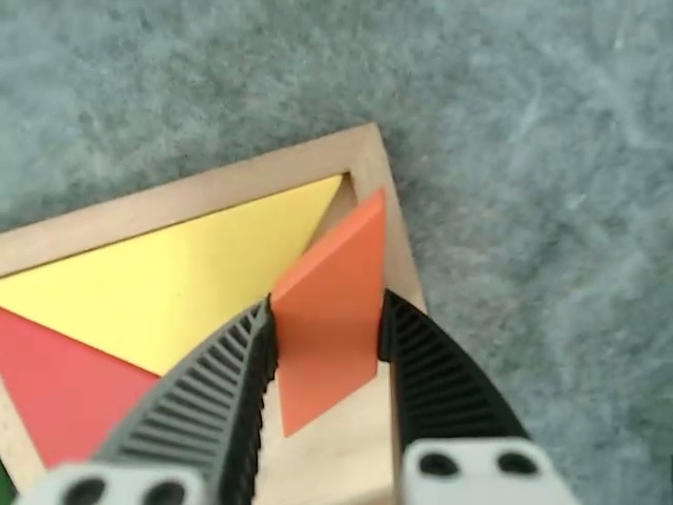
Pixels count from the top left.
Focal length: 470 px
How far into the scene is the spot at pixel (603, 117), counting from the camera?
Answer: 13 cm.
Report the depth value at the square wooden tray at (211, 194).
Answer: 12 cm.
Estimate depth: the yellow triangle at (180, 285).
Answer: 13 cm.
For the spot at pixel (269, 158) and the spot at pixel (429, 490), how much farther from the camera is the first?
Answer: 5 cm.
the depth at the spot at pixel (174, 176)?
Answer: 13 cm.
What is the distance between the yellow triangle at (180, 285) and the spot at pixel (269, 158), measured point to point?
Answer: 4 cm.
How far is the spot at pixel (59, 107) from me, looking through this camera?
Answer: 12 cm.
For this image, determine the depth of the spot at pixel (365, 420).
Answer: 15 cm.
